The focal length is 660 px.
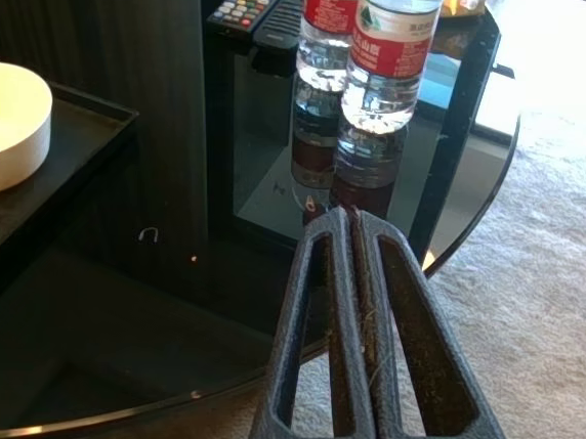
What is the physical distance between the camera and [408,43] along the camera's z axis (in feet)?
1.696

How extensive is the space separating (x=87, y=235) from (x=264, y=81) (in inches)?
9.62

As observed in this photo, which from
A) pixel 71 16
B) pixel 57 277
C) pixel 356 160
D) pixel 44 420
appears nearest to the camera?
pixel 44 420

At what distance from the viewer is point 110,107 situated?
0.559m

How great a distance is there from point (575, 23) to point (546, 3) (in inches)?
4.04

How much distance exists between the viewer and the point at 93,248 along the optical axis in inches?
18.30

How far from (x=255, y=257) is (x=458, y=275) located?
678mm

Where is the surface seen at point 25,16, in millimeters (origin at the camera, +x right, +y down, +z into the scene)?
(-271, -204, 678)

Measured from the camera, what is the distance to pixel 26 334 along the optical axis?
0.409 m

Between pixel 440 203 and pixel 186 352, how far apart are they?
23.6 centimetres

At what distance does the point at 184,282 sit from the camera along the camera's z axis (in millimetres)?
446

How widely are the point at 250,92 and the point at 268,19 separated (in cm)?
11.0

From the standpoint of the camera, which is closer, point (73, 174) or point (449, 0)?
point (73, 174)

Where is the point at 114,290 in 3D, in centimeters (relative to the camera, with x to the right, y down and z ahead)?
(-11.9, 4.7, 43.8)

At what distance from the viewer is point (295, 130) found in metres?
0.579

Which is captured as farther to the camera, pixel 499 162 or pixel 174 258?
pixel 499 162

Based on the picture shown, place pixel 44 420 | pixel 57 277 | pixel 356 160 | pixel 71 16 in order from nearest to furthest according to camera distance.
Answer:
1. pixel 44 420
2. pixel 57 277
3. pixel 356 160
4. pixel 71 16

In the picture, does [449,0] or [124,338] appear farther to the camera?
[449,0]

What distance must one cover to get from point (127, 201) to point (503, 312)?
27.86 inches

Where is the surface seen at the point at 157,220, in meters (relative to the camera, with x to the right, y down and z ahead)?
(-0.100, 0.001, 0.488)

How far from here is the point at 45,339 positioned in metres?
0.407

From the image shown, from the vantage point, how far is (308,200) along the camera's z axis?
0.517 metres

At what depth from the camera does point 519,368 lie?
950 millimetres
